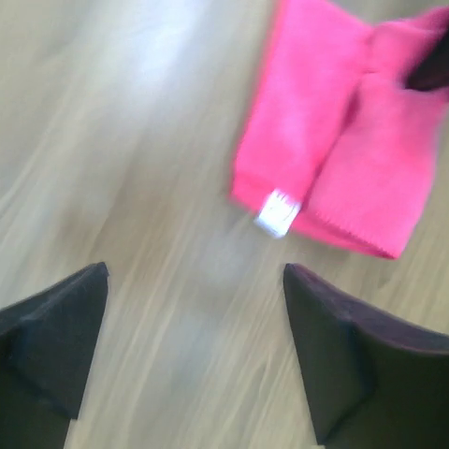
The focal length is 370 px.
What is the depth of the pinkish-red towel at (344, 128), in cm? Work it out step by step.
Real size ≈ 16.0 cm
Opposite edges: (317, 238), (370, 25)
Size in pixels = √((370 - 317)² + (238 - 25)²) = 219 px
Distance = focal length · real size / size in pixels = 370 · 16.0 / 219 = 27.0 cm
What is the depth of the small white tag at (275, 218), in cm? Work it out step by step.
Real size ≈ 2.8 cm
Opposite edges: (268, 231), (287, 197)
Size in pixels = √((287 - 268)² + (231 - 197)²) = 39 px
Distance = focal length · real size / size in pixels = 370 · 2.8 / 39 = 26.6 cm
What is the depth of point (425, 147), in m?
0.230
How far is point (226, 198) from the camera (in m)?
0.259
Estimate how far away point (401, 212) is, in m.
0.230
